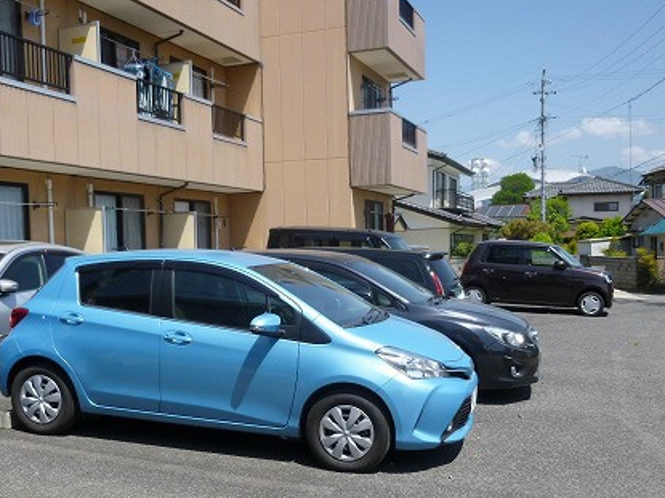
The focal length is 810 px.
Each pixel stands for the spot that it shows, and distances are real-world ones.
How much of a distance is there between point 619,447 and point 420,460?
194 centimetres

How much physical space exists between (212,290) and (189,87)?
13.4 meters

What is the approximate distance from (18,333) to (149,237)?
11960mm

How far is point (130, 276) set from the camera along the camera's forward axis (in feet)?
22.4

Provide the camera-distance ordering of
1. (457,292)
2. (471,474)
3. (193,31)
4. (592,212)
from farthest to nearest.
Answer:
(592,212) > (193,31) > (457,292) > (471,474)

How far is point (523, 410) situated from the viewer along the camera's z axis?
337 inches

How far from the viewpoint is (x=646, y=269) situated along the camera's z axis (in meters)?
32.9

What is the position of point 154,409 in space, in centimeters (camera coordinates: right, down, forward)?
(-145, 130, 651)

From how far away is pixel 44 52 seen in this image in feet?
47.0

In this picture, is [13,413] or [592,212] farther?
[592,212]

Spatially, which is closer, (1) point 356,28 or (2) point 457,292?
(2) point 457,292

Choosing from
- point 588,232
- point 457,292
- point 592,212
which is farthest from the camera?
point 592,212

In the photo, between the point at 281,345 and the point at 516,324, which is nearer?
the point at 281,345

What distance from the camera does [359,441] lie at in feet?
19.5

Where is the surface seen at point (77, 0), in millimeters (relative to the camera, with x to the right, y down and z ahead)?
(-4970, -4825, 16052)

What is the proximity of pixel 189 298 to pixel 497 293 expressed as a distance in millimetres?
14801

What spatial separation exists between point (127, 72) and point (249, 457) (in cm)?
1139

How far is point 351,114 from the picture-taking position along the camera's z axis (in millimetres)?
21955

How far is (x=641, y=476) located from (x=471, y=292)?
1438 cm

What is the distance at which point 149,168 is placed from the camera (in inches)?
650

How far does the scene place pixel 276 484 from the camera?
568cm

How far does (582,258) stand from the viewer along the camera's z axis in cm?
4085

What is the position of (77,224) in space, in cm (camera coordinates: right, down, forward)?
(-488, -46, 1551)
